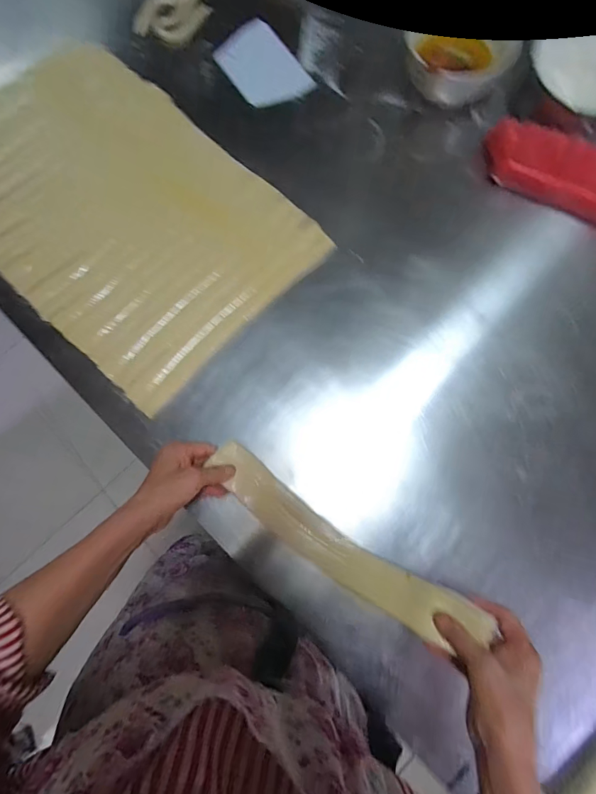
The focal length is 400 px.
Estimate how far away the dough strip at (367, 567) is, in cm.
46.0
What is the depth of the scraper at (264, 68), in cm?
64.2
